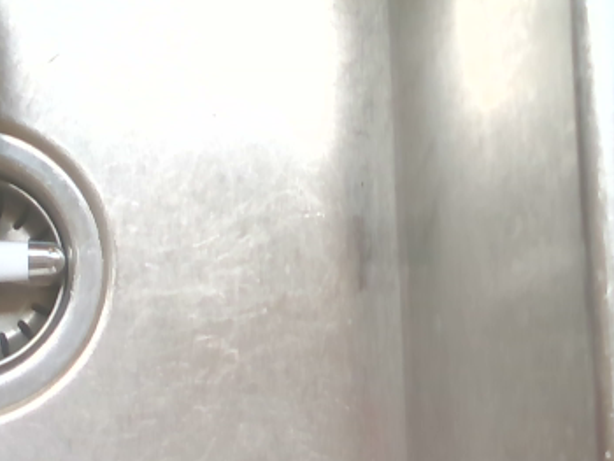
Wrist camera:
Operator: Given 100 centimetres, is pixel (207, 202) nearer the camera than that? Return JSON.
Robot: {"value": true}
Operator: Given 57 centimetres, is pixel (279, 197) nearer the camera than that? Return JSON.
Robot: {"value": true}
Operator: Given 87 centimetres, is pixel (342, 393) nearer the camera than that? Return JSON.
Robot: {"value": true}
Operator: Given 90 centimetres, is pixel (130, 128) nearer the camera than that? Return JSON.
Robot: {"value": true}
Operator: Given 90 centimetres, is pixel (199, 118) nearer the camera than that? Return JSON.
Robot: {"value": true}
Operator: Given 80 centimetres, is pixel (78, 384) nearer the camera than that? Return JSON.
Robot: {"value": true}
